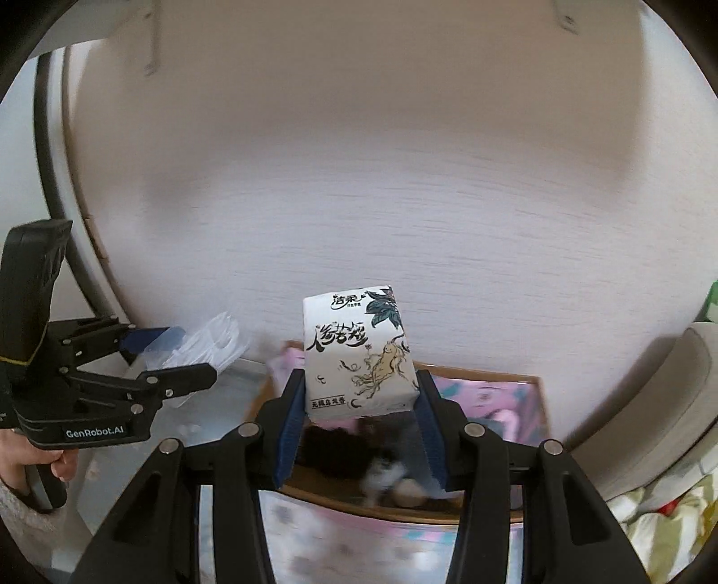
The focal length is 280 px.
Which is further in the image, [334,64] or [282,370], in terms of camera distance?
[282,370]

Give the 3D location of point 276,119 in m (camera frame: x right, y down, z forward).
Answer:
(-0.071, -0.160, 0.198)

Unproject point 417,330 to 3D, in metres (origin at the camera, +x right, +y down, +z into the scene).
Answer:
(0.066, 0.032, 0.296)

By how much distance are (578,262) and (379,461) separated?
29.2 centimetres

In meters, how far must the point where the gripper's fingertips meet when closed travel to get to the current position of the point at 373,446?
0.197

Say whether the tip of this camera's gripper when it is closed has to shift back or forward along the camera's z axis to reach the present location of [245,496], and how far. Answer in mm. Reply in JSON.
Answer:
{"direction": "back", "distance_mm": 79}

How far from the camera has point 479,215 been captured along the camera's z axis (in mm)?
212

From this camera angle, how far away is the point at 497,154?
0.181m

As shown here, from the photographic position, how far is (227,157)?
226 millimetres

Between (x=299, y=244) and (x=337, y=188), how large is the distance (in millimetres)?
73

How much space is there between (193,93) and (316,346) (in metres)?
0.285

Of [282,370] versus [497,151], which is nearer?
[497,151]

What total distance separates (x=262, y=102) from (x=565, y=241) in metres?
0.302

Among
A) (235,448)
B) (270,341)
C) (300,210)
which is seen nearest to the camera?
(235,448)

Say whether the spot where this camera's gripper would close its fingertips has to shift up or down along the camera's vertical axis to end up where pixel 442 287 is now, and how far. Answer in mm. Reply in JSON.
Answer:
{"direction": "up", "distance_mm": 50}

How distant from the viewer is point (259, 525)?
0.045 m

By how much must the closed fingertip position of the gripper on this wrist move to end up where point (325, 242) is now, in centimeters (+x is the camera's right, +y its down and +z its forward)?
(-3.2, -9.4, 13.7)

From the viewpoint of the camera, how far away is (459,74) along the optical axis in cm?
14.8

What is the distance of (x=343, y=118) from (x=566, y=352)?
0.337 m

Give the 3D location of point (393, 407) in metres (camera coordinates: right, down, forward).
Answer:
(0.014, 0.042, 0.104)

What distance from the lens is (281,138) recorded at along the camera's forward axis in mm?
209

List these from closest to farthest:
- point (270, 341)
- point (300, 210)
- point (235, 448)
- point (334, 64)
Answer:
point (235, 448), point (334, 64), point (300, 210), point (270, 341)

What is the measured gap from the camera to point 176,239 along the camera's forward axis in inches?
11.67

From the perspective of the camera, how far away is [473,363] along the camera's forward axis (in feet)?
0.981

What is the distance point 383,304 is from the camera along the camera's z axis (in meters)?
0.130

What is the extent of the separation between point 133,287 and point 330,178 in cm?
41.6

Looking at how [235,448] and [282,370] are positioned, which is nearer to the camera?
[235,448]
